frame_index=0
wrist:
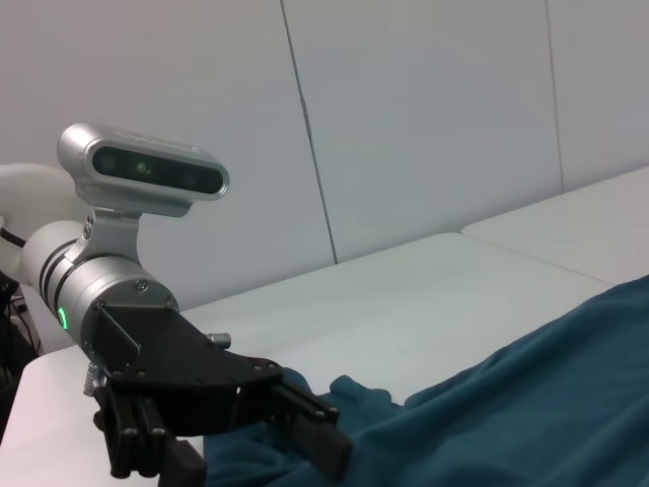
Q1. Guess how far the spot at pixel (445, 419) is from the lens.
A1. 0.435 metres

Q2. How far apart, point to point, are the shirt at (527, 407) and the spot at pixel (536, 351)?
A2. 0.075 metres

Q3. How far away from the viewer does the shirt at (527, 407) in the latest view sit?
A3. 0.441 metres

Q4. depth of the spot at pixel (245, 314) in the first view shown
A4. 0.751 metres

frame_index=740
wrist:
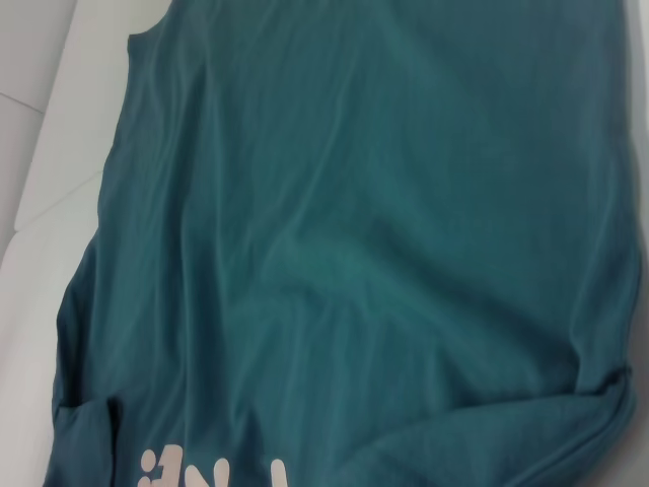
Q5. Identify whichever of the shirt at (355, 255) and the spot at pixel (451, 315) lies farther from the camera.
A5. the shirt at (355, 255)

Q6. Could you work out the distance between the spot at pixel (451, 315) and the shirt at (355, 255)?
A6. 0.072 metres

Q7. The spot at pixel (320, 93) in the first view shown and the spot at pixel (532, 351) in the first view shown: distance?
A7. 0.459 metres

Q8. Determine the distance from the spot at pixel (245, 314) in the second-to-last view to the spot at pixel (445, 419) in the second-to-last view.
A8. 0.368 metres

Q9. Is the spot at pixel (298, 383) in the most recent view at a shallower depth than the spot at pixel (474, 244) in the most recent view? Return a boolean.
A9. false

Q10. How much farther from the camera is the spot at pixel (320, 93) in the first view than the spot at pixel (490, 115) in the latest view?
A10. 0.534 metres

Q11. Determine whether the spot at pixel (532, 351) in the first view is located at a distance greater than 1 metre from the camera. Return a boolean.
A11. false

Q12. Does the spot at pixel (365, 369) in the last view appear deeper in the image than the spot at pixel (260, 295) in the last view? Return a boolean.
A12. false

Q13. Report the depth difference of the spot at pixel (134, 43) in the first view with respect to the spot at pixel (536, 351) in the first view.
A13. 0.227 metres

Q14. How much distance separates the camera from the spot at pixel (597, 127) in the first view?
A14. 0.964 metres

